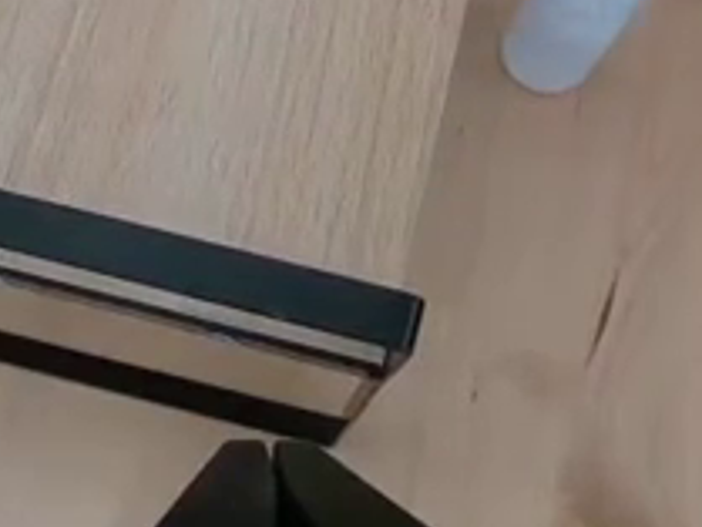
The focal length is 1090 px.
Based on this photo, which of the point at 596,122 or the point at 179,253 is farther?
the point at 596,122

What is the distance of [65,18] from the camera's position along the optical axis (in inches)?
9.53

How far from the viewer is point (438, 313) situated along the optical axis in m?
0.386

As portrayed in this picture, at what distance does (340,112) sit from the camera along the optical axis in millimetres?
244

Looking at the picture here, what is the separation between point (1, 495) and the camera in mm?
352

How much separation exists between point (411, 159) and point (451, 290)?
0.151 metres

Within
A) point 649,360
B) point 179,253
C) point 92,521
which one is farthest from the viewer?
point 649,360

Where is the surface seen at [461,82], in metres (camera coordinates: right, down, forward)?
(0.038, -0.065, 0.409)

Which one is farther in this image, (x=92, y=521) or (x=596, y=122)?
(x=596, y=122)

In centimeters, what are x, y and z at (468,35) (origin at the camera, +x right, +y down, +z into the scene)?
(4.1, -8.3, 41.5)

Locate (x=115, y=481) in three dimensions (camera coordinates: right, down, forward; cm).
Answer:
(-8.0, 7.4, 35.7)

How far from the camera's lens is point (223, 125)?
24.0 centimetres

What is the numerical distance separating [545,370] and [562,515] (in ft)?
0.159

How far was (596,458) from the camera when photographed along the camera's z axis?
38.0cm

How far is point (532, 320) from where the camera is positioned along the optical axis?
39.0 centimetres

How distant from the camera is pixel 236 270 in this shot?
20.3 cm

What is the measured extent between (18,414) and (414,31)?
0.196 m

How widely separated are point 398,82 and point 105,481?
183 mm

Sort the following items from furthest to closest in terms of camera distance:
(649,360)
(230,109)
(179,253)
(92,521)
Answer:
(649,360) > (92,521) > (230,109) > (179,253)

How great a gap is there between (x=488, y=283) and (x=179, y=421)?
4.62 inches

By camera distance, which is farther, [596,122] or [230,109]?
[596,122]

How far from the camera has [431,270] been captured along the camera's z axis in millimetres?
390

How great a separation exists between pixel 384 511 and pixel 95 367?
0.288 meters
